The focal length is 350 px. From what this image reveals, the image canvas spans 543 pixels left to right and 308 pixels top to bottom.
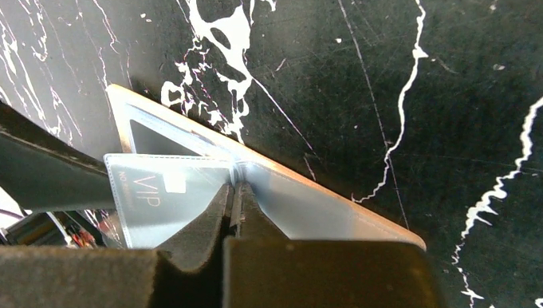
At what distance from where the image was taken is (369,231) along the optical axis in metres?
0.119

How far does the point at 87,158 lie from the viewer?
0.161 metres

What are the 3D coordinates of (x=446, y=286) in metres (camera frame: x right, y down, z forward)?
(0.056, 0.042, 0.113)

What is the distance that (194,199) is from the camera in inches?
6.18

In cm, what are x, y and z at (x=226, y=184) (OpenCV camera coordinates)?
(-1.8, 1.2, 13.8)

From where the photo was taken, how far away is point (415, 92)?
88 mm

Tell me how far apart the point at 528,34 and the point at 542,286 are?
0.216ft

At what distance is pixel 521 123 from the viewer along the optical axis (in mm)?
77

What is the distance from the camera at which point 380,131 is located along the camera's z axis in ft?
0.324

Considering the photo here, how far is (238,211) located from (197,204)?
58mm

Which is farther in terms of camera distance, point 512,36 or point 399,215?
point 399,215

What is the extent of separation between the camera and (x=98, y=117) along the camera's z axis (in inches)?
8.50

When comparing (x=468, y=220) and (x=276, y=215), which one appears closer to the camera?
(x=468, y=220)

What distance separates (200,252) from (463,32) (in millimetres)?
73

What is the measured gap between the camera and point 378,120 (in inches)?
3.84

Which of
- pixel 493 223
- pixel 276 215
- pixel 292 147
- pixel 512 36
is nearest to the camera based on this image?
pixel 512 36

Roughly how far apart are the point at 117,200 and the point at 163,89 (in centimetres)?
5.8

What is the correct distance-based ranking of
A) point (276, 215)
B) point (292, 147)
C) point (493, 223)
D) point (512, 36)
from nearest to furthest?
point (512, 36) → point (493, 223) → point (292, 147) → point (276, 215)

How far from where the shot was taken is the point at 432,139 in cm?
9.1

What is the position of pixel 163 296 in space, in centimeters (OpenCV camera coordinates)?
(-1.2, 1.6, 3.9)

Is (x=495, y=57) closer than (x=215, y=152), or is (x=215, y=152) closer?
(x=495, y=57)

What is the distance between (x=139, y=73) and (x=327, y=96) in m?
0.100
